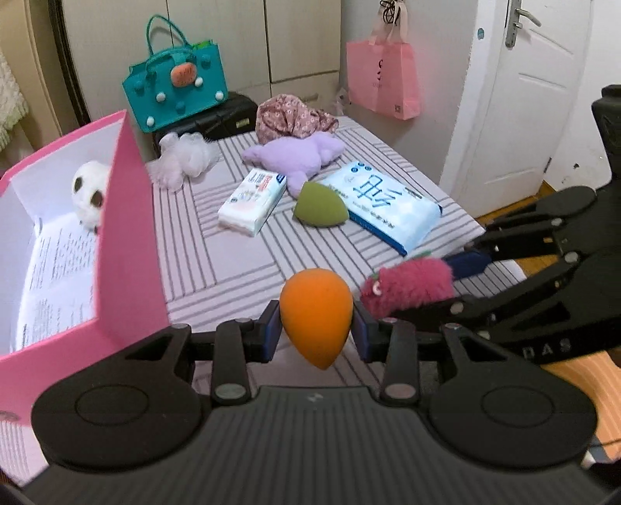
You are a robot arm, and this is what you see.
Suppose the small white tissue pack seen at (x=252, y=202) gets carried past the large blue-and-white wipes pack seen at (x=384, y=198) to its far side. Would it go right or left across the image? -> right
Would the lilac plush animal lead if the lilac plush animal and the orange teardrop-shaped sponge seen at (x=316, y=315) got reeled in toward the camera together? -> no
Which half of the frame is the worse place to drop a tool that must not touch the part of the tall pink cardboard box seen at (x=128, y=249), left or right? -> left
